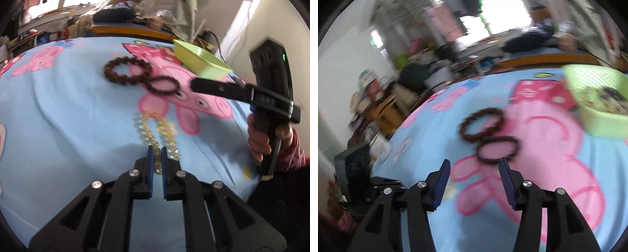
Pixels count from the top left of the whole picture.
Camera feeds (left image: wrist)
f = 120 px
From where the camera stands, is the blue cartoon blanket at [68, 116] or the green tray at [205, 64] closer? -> It looks like the blue cartoon blanket is nearer.
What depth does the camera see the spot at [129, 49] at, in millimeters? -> 279 millimeters from the camera.
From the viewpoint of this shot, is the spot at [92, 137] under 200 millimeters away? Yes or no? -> Yes.
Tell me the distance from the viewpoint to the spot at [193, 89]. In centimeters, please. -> The depth is 13.0 centimeters.
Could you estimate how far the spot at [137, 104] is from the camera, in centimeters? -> Estimated at 15.7 centimeters.
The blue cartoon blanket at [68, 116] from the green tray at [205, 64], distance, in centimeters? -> About 29.1 centimeters, straight-line.
